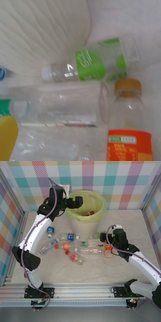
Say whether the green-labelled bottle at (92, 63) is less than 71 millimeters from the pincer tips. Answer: No
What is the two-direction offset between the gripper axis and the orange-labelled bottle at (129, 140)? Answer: 38 millimeters to the right and 93 millimeters down
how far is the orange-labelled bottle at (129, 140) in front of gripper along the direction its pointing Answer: 61 millimeters
